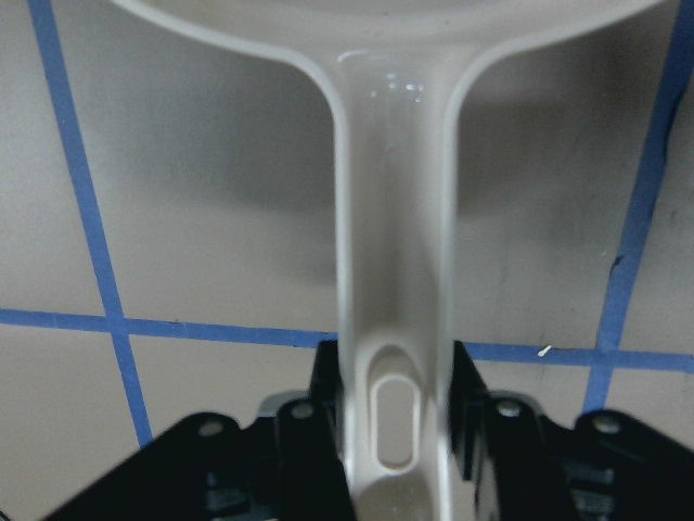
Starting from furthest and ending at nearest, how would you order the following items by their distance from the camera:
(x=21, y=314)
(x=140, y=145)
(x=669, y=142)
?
1. (x=21, y=314)
2. (x=140, y=145)
3. (x=669, y=142)

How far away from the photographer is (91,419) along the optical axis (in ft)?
0.955

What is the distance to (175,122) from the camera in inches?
8.42

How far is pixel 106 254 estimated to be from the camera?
245 mm

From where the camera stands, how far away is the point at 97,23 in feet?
0.662

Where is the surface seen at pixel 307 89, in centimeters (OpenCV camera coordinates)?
(-1.8, -6.8, 20.2)

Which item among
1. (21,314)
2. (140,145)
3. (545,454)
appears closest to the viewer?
(545,454)

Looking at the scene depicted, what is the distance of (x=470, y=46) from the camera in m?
0.164

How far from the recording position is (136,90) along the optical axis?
8.29 inches

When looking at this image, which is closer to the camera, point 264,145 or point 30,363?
point 264,145

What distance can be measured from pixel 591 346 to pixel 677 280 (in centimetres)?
4.6

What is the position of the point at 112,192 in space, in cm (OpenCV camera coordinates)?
(-11.0, -3.1, 23.1)

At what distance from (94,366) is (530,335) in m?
0.229

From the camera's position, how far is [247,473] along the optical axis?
0.099m

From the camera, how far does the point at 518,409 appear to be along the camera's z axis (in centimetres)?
10.7

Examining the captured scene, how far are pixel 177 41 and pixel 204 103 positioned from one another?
0.025 m

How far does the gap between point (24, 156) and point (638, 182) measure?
26.6cm

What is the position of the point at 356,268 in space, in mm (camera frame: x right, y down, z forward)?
(2, 3, 176)

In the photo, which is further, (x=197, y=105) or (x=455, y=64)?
(x=197, y=105)

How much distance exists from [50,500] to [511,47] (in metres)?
0.374

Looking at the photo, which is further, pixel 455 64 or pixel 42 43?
pixel 42 43

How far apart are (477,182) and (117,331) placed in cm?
19.6

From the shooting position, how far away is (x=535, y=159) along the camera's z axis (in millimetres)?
200
